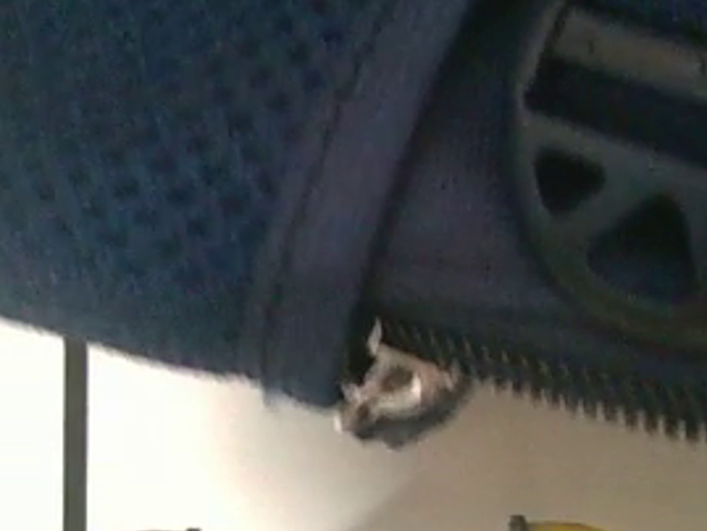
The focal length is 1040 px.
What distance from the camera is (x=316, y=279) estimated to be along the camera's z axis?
0.093 m

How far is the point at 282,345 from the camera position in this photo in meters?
0.094

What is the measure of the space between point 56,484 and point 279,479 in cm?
3.4

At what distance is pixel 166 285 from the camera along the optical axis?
95 mm

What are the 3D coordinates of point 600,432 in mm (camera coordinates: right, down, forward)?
(32, 22, 137)

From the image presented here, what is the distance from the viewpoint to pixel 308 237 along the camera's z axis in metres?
0.093

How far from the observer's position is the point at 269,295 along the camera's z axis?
9.4 centimetres

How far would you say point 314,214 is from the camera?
0.094 metres

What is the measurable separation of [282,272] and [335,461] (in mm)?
58

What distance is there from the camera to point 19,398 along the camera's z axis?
0.157m

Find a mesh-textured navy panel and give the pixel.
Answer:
[74, 85]

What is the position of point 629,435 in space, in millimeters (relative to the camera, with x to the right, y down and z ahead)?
(36, 22, 137)

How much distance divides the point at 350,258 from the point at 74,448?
7.9 cm

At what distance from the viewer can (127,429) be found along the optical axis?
153mm
